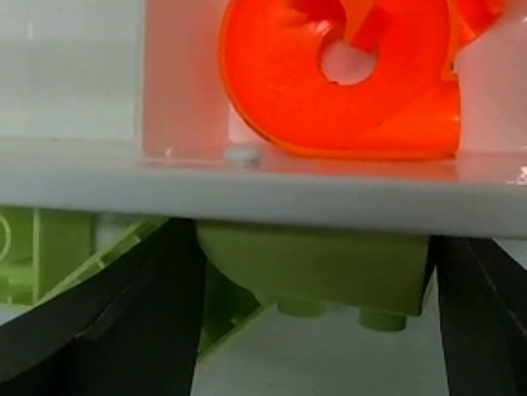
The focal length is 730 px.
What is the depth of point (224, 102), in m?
0.157
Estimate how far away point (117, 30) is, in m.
0.179
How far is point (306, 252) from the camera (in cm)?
12.1
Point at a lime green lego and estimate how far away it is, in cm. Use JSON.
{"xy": [304, 271], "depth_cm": 12.3}
